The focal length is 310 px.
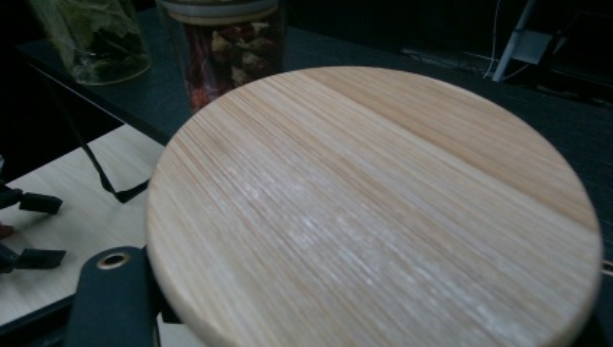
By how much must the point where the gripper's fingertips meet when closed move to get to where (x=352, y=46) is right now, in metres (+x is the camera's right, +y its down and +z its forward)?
(0.036, -0.130, 0.187)

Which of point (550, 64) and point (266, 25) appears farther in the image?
point (550, 64)

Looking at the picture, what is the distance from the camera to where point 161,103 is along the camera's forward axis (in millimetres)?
226

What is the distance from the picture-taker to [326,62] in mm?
274

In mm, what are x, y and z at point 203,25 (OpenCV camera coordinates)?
(-47, -68, 143)

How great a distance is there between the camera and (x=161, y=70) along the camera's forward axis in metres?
0.264

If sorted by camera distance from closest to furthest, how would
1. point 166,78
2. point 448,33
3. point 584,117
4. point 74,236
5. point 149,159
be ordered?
point 584,117 < point 166,78 < point 74,236 < point 149,159 < point 448,33

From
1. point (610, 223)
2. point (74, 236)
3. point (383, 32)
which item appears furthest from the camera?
point (383, 32)

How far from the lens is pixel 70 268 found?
369 millimetres

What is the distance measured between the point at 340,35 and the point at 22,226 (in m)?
1.681

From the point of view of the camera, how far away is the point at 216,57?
15.4 cm

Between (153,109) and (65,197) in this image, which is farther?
(65,197)

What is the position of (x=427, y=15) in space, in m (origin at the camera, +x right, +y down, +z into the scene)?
(0.814, -1.061, 2.077)

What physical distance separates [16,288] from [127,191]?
0.157 m

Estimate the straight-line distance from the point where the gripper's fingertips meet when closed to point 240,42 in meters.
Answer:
0.090

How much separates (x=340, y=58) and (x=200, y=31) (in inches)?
6.39

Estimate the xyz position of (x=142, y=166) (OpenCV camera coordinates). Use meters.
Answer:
(-0.258, -0.012, 0.495)

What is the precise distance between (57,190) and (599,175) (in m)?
0.601

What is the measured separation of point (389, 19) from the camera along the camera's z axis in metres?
1.933

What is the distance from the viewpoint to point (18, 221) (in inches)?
16.42

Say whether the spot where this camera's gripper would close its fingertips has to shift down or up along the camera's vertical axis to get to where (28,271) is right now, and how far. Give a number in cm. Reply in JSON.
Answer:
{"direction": "down", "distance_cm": 10.5}

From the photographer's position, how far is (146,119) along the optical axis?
0.212m

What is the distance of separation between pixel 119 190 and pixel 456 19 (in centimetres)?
220.1

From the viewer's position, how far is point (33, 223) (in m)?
0.416

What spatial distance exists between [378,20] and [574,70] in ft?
3.209

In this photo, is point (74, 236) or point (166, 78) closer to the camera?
point (166, 78)

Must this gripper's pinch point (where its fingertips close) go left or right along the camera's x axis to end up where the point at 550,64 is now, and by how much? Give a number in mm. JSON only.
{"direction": "right", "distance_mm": 985}
